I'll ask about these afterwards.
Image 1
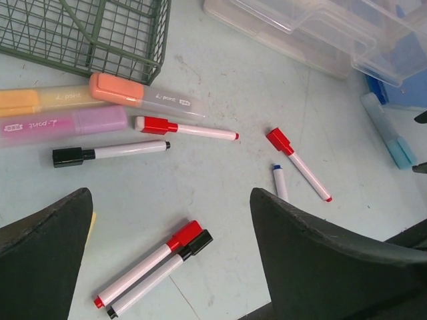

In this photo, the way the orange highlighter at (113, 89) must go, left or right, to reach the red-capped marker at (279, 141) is right.
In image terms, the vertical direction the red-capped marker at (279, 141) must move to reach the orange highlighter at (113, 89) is up.
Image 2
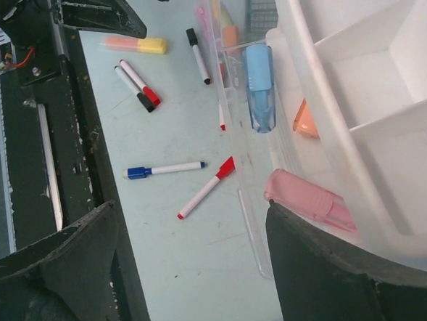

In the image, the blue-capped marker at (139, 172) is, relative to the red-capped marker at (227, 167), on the left.
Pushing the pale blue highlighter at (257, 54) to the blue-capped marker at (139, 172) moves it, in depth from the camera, farther
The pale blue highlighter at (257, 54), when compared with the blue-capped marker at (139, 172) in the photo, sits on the right.
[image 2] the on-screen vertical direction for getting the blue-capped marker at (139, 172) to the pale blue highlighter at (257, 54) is up
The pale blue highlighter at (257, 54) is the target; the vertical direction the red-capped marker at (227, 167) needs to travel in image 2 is up.
